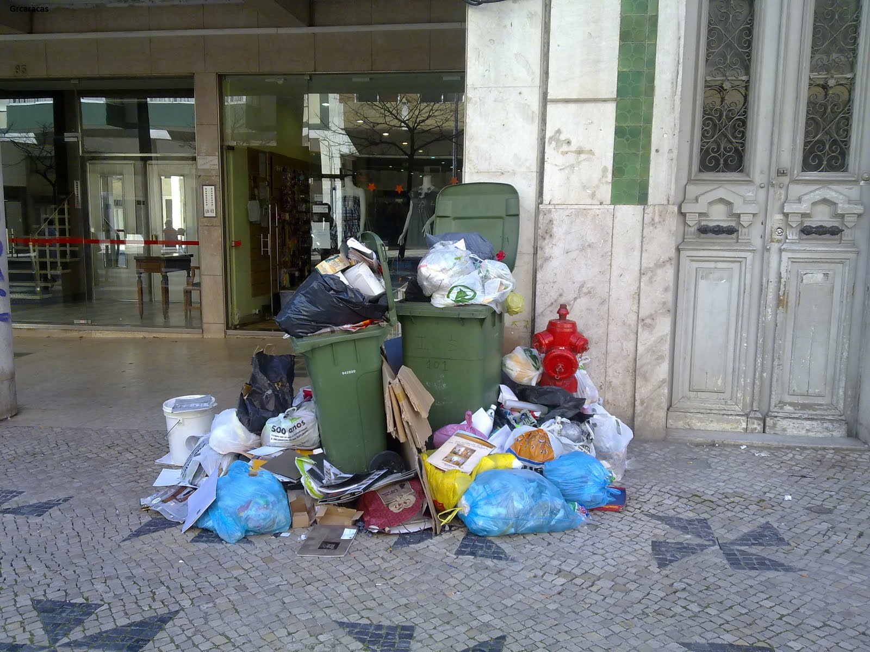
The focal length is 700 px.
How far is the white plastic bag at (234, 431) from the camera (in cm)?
434.4
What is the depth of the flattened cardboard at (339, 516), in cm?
388.5
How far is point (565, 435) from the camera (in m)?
4.492
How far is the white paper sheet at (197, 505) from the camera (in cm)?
389.6
